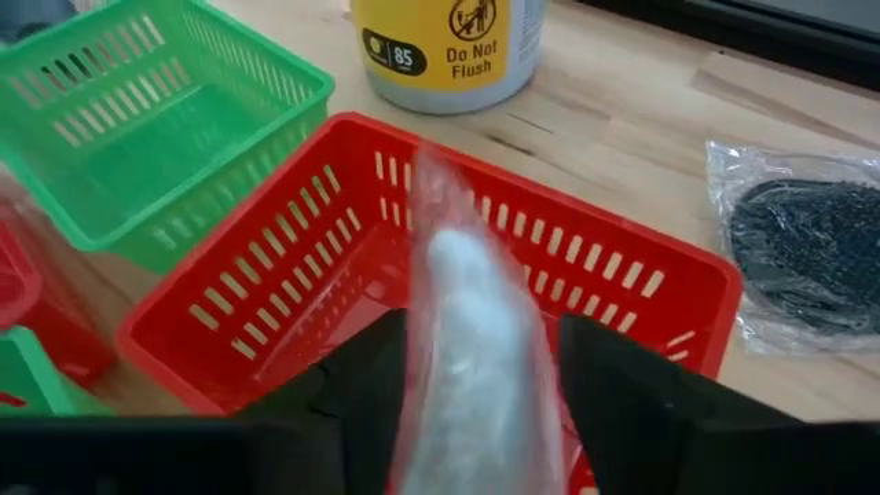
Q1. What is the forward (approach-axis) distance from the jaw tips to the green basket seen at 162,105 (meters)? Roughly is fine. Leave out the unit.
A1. 0.19

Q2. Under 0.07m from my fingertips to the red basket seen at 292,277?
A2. nope

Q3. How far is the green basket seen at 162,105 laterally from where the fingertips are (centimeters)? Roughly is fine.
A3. left 18

